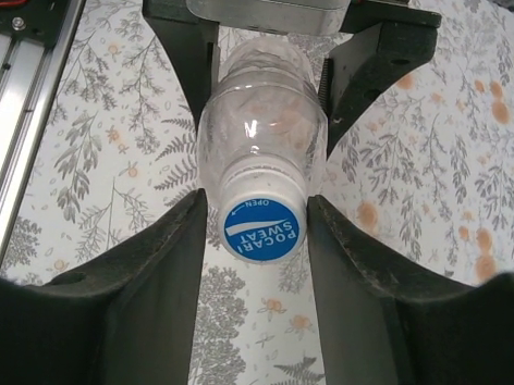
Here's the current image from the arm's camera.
Checking alignment: is the bottle over 2 centimeters off the gripper's pointing line?
No
With respect to the image's vertical axis, is the cap at pixel (261, 223) displaced down or up from the bottle?
down
Would a 1.4 centimeters advance of the gripper leave its fingertips short of the spot where they're even with the bottle?
Yes
